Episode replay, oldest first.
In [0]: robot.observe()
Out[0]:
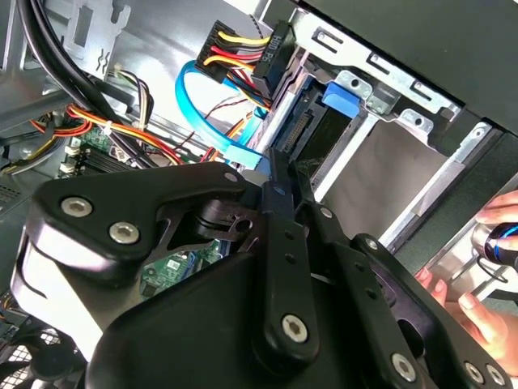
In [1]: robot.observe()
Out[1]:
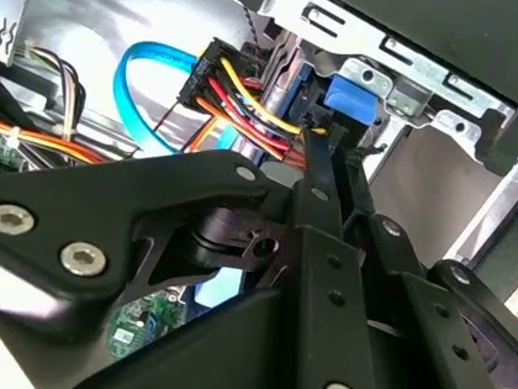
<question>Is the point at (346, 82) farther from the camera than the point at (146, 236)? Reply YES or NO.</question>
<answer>YES</answer>
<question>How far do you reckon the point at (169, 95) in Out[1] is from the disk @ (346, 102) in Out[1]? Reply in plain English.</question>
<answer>Straight line: 18.8 centimeters.</answer>
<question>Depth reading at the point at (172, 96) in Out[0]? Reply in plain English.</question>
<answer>It's 30.1 centimeters away.</answer>
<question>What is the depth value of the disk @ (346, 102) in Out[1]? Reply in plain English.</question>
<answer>It's about 15.1 centimeters away.</answer>
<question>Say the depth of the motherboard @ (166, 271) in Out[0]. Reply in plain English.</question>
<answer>Roughly 37.9 centimeters.</answer>
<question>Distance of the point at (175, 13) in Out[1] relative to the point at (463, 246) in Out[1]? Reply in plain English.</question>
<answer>About 21.8 centimeters apart.</answer>
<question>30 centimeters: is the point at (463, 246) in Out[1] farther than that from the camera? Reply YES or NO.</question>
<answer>NO</answer>
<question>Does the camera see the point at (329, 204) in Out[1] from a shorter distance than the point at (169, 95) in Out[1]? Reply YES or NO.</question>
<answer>YES</answer>
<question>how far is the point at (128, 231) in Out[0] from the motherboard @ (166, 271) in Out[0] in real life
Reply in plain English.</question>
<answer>Just about 32.8 centimeters.</answer>
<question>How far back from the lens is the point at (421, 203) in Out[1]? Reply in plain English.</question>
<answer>Somewhere near 24.8 centimeters.</answer>
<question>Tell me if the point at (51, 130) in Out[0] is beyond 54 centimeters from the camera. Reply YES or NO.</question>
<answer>NO</answer>
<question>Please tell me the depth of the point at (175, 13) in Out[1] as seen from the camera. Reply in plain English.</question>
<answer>Around 29.5 centimeters.</answer>
